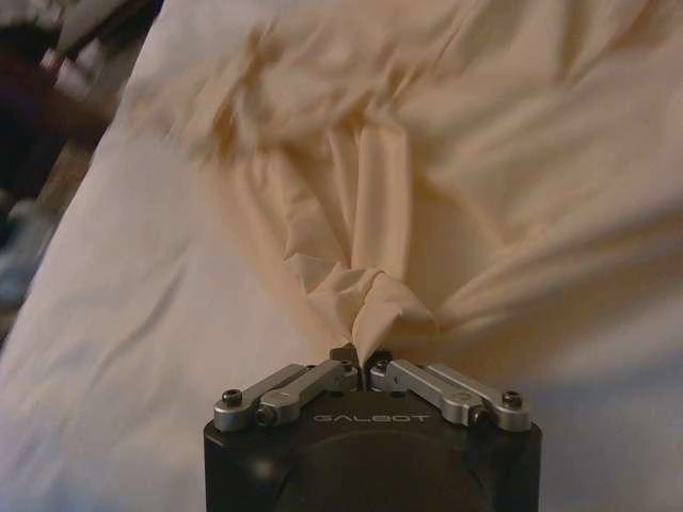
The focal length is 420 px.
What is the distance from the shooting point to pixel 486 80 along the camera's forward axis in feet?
0.94

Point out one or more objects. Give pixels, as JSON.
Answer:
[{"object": "clothes", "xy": [374, 304]}]

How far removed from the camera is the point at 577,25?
0.26 m

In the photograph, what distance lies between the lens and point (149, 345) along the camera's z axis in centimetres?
38.5

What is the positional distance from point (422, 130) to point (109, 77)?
3.83 m

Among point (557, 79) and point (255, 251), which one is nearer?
point (557, 79)

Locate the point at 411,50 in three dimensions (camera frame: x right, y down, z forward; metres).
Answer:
(0.061, -0.170, 0.336)

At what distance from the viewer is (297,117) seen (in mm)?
381

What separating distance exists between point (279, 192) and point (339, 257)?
94 millimetres

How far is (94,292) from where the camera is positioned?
474 mm

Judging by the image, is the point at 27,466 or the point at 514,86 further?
the point at 27,466

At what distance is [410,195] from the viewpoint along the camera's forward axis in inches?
11.05

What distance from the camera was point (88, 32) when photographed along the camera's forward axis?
3.13 m

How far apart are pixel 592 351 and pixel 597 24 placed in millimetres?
196

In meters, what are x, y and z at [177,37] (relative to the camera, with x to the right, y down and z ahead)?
(-0.275, -0.385, 0.718)

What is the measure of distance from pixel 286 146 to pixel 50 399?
0.35m

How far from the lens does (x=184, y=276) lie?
1.314 feet

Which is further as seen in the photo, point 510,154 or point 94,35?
point 94,35
